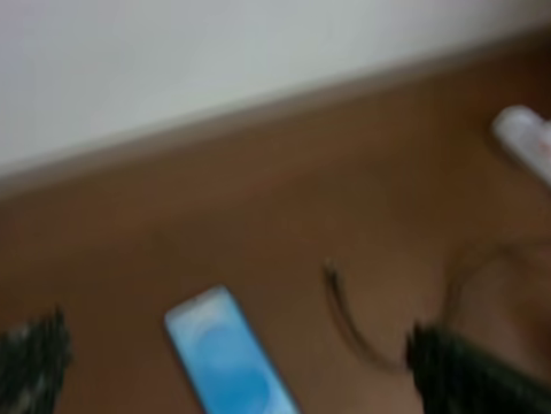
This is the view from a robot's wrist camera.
Fingertips: closer than 20 cm to the phone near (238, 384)?
No.
